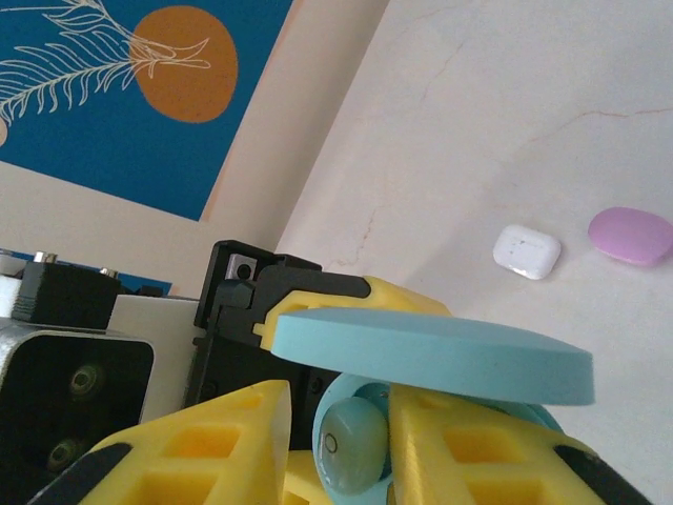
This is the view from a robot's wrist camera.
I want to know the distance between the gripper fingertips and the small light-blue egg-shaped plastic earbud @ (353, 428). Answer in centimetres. 1.0cm.
